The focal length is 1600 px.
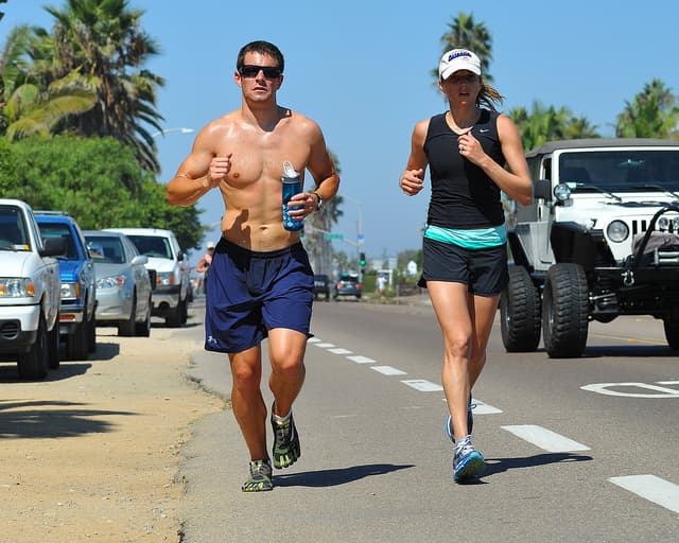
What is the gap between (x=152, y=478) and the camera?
27.5 ft

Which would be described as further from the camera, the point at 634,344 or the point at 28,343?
the point at 634,344

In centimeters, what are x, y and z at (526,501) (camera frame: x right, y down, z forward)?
(84, 103, 716)

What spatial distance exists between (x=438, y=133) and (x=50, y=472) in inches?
108

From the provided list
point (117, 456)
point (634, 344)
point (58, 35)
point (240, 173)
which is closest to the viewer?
point (240, 173)

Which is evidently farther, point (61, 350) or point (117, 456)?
point (61, 350)

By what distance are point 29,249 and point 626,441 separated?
7.99 metres

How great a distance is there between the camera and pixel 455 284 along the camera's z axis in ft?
26.9

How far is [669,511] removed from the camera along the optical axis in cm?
668

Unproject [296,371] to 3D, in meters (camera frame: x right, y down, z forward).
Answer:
(-0.21, 0.48, 7.65)

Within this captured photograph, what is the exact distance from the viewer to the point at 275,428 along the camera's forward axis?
7.84 metres

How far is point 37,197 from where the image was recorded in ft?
163

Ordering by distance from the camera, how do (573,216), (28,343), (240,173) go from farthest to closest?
(573,216), (28,343), (240,173)

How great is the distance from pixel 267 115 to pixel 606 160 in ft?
35.3

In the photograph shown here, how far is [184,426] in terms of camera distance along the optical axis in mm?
11195

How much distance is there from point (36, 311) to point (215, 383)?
1.87 metres

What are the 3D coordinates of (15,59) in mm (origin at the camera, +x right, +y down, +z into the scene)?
(-10950, -7151, 54062)

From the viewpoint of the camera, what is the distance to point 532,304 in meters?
17.8

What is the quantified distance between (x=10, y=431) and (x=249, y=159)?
3868mm

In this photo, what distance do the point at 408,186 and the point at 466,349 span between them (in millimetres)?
954

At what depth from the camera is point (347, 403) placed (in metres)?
12.8

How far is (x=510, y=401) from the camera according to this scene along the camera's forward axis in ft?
40.4

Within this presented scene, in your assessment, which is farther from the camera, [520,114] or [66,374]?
[520,114]
